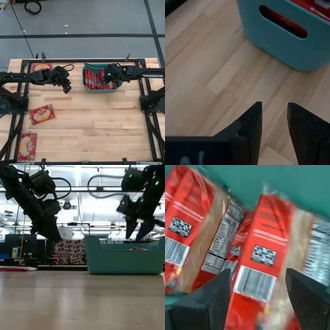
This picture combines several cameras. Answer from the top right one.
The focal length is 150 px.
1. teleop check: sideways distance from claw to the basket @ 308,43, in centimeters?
right 4.2
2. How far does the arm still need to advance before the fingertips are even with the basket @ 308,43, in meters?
0.081
